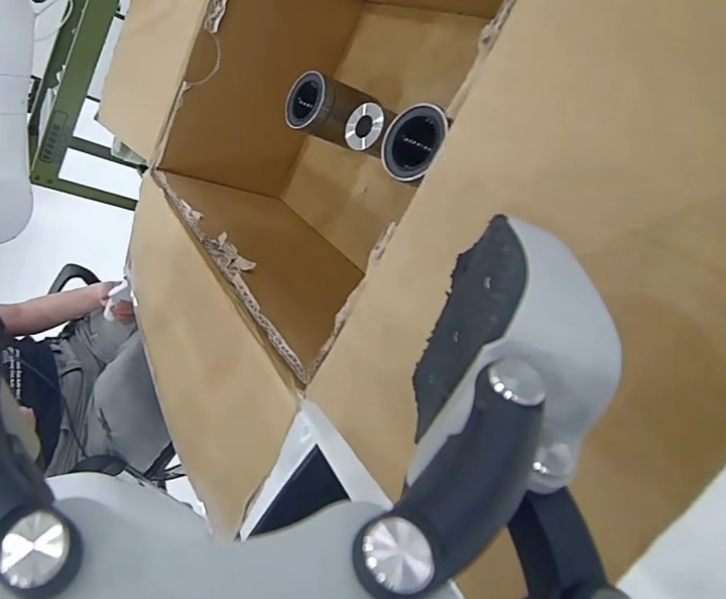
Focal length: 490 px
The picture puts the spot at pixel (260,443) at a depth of 10.2 inches.
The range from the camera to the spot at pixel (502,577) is 6.7 inches.
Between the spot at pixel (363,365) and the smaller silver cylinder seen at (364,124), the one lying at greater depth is the smaller silver cylinder seen at (364,124).
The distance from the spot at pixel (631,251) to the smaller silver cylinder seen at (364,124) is 10.7 inches.
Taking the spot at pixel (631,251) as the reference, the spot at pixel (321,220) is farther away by 12.6 inches.
